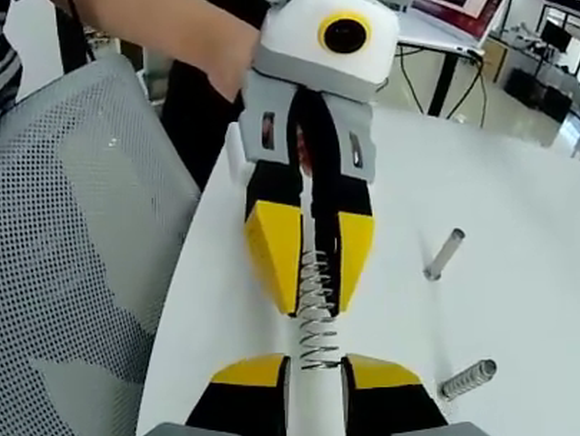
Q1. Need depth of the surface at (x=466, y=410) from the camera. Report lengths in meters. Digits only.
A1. 0.169

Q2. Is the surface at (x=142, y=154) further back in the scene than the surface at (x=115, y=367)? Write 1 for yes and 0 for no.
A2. 1

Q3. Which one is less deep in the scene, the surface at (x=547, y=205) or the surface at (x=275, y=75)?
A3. surface at (x=275, y=75)

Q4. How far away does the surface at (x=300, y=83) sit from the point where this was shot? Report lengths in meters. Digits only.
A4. 0.168

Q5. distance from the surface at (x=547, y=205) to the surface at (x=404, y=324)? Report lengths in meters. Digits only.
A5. 0.423

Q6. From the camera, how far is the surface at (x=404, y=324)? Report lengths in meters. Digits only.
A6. 0.230

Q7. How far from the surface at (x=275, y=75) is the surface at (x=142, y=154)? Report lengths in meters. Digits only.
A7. 0.159

